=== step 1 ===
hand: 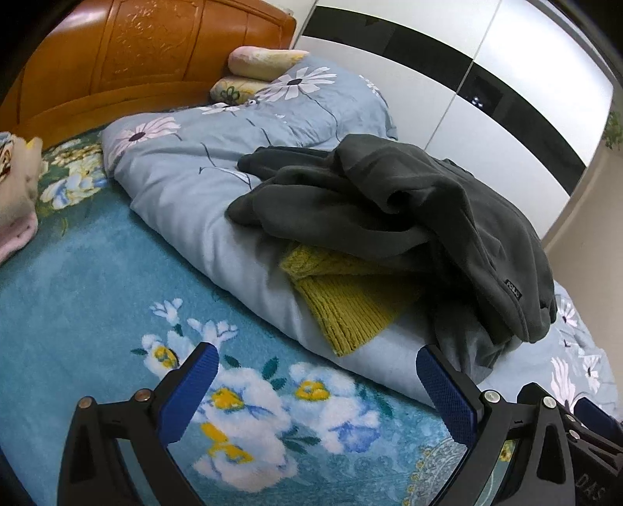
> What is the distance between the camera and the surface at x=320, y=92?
around 0.582 metres
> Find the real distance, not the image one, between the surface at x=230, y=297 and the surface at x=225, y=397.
around 0.101 metres
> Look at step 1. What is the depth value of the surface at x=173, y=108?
around 0.628 metres
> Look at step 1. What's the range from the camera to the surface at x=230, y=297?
around 0.227 metres
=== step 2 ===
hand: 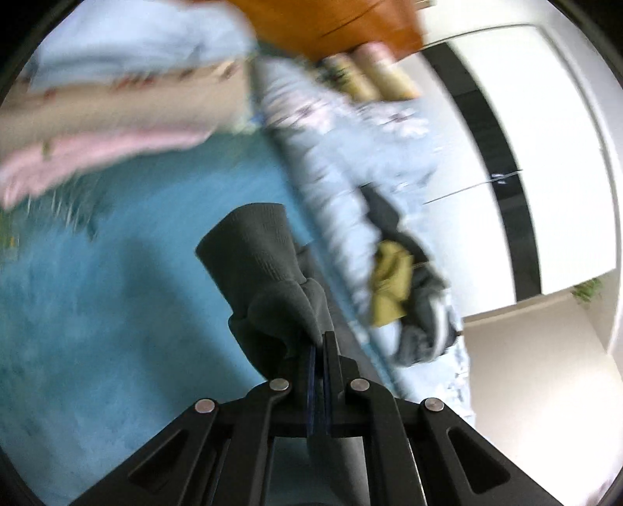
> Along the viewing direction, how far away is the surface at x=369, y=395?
around 0.064 metres
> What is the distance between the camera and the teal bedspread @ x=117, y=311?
around 0.155 metres
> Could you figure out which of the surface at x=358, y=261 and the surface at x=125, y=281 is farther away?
the surface at x=358, y=261
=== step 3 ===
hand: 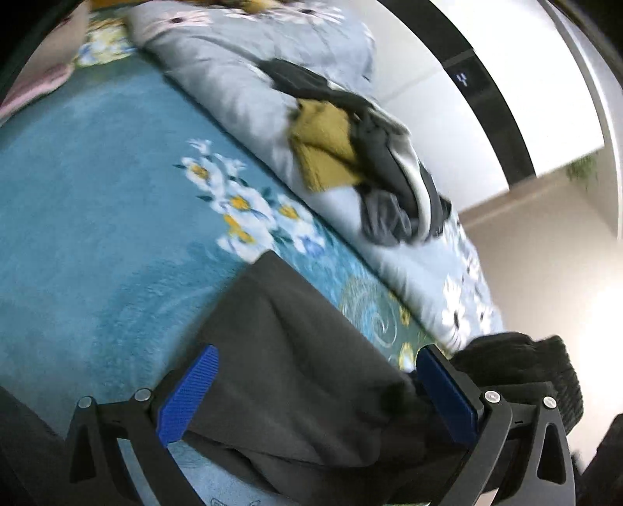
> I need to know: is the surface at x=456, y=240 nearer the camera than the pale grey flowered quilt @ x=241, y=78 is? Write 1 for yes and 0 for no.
0
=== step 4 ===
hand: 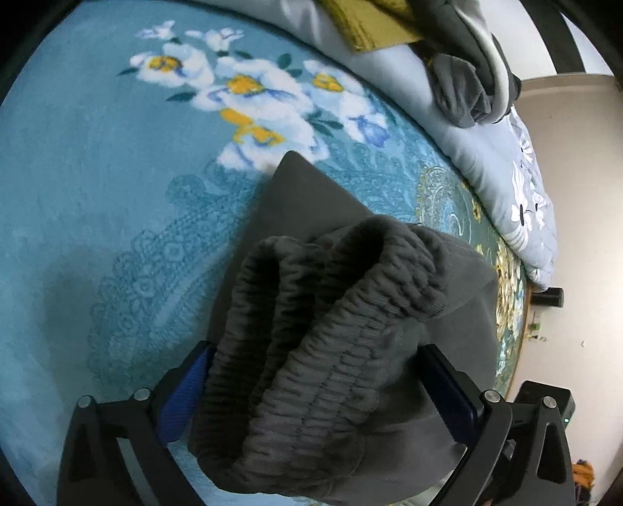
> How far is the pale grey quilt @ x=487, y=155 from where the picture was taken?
around 0.256 metres
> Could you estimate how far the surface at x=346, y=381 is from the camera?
around 0.077 metres
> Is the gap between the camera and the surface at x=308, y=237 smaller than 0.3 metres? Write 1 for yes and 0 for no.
1
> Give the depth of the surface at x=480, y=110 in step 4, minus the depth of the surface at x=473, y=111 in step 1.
-0.703 metres
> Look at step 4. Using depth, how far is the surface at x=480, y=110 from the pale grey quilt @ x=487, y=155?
around 0.087 metres
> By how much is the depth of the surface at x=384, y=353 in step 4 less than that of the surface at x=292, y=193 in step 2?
0.340 metres
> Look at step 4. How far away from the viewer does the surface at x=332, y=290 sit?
around 0.093 metres
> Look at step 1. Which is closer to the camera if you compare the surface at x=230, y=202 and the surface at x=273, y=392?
the surface at x=273, y=392
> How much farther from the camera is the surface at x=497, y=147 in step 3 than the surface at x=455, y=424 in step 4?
1.176 metres
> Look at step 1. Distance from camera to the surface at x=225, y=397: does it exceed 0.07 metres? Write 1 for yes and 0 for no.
1
